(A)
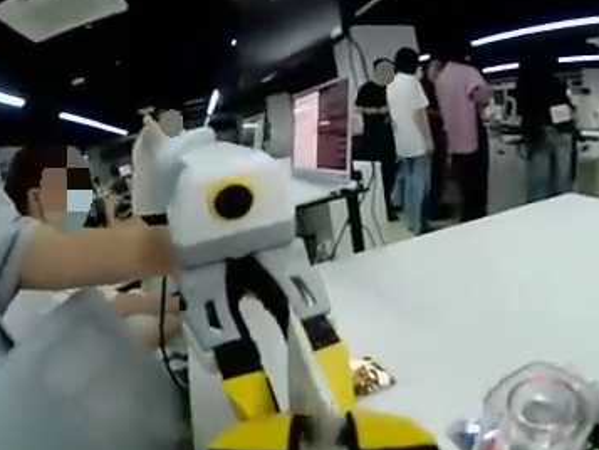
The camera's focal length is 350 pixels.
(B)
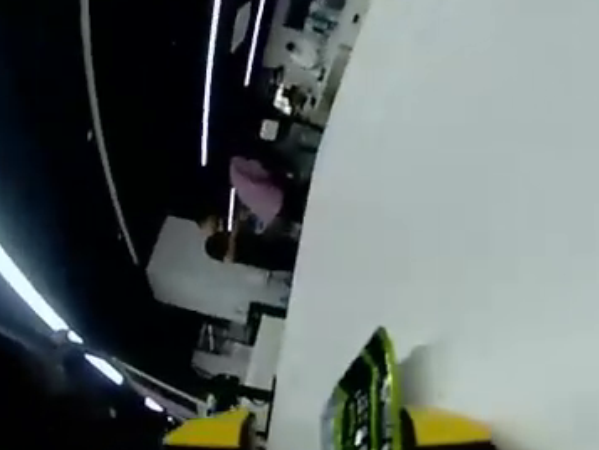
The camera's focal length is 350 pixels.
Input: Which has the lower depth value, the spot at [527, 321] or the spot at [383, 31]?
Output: spot at [527, 321]
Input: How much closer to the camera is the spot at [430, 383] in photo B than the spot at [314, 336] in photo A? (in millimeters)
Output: 58
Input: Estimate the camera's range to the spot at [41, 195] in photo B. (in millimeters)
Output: 2443
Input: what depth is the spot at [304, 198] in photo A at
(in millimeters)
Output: 745
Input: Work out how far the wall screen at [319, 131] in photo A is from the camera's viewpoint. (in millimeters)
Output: 856
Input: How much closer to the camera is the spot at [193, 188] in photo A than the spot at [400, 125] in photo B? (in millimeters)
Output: 67
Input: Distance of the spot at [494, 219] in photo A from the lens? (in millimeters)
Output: 783
